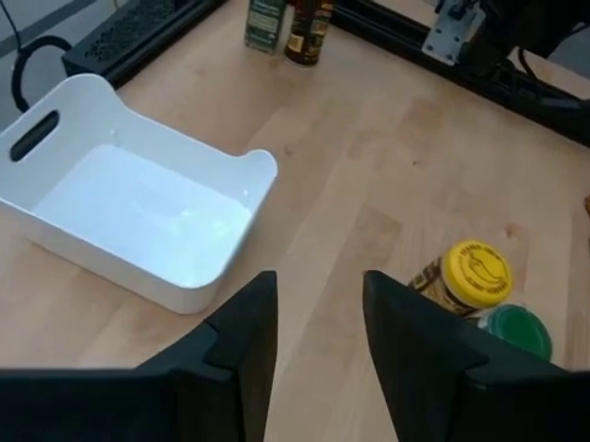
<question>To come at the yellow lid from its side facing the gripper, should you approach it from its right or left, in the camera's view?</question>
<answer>left</answer>
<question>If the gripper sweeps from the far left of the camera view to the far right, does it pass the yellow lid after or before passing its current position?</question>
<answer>after</answer>
